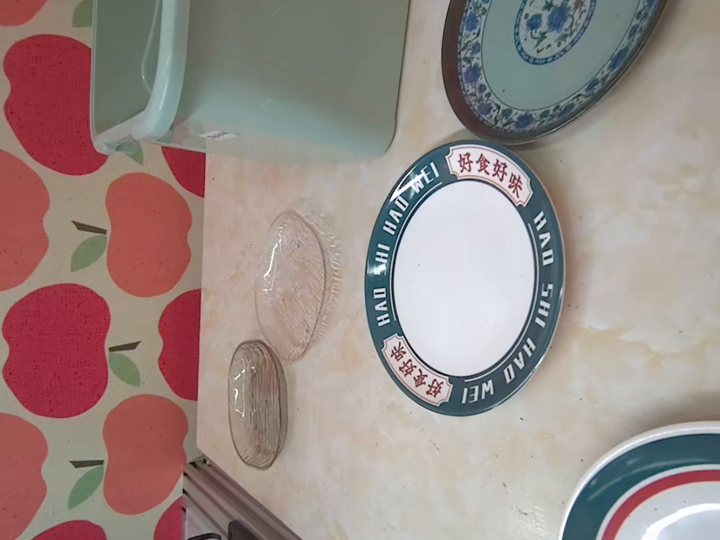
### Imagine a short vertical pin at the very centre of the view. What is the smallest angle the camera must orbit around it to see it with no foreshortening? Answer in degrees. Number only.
38

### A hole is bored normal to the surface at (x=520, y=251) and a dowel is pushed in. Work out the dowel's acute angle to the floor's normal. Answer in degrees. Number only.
15

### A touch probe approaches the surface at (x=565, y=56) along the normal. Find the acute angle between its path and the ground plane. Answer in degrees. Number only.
89

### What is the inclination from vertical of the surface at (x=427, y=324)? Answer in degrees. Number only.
84

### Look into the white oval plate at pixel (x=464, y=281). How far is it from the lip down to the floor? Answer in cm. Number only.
1.5

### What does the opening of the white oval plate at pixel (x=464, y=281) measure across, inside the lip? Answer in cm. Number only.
16.4

